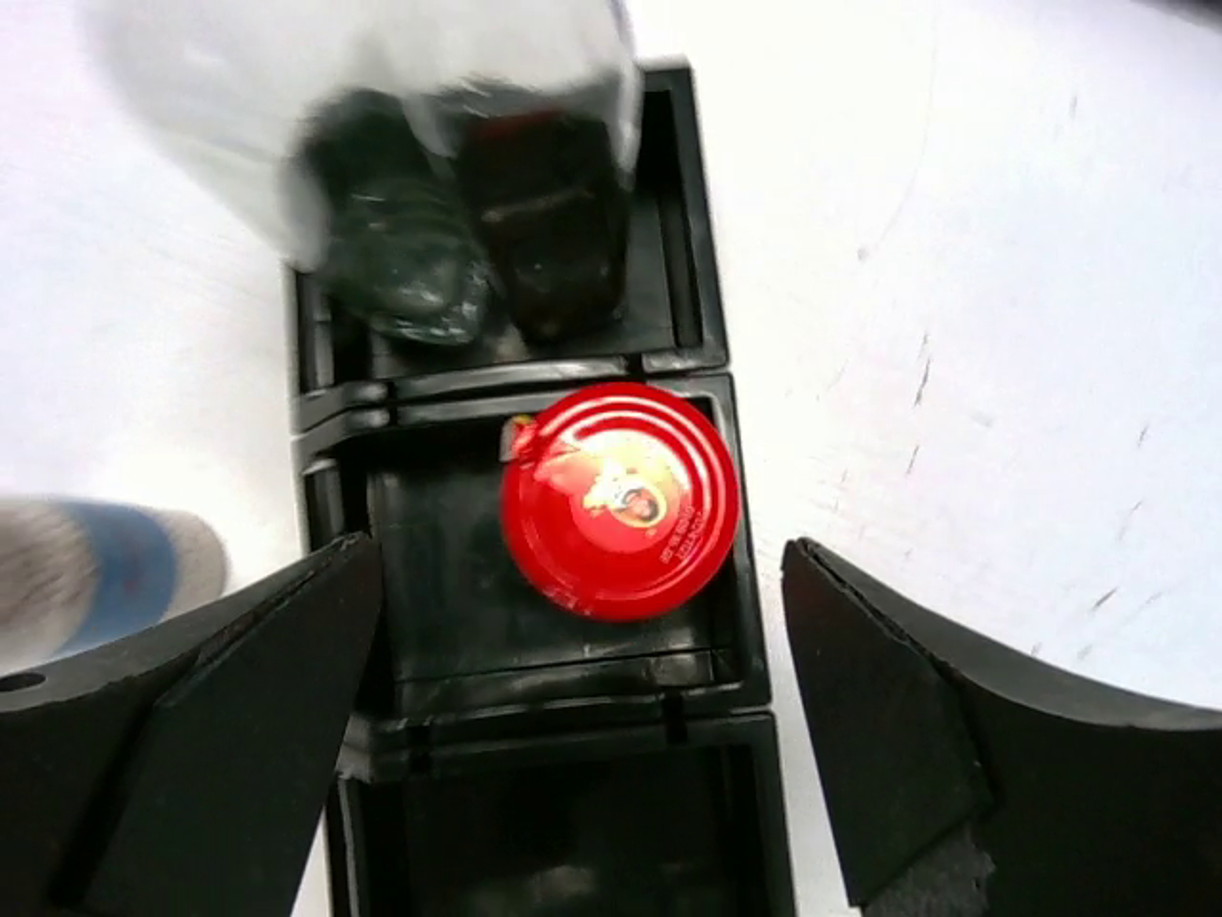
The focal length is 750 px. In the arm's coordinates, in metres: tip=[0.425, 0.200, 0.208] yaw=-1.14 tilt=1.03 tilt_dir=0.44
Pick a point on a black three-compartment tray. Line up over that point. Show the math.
Black three-compartment tray: pixel (562, 807)
Where the gripper would land: (591, 559)
Gap right in the picture ≈ -0.017 m
Gap up in the picture ≈ -0.106 m
Picture right, in the arm's axes = (cos(yaw), sin(yaw)) = (cos(-1.14), sin(-1.14)) = (0.418, -0.909)
Picture up, in the arm's axes = (-sin(yaw), cos(yaw)) = (0.909, 0.418)
Move = gap right * picture right + gap up * picture up = -0.017 * (0.418, -0.909) + (-0.106) * (0.909, 0.418) = (-0.103, -0.029) m
Target = tip + move = (0.425, 0.200) + (-0.103, -0.029) = (0.322, 0.171) m
Length of the move = sqrt((-0.103)^2 + (-0.029)^2) = 0.107 m
Lined up to begin with (within 0.02 m)? 0.107 >= 0.02, so no
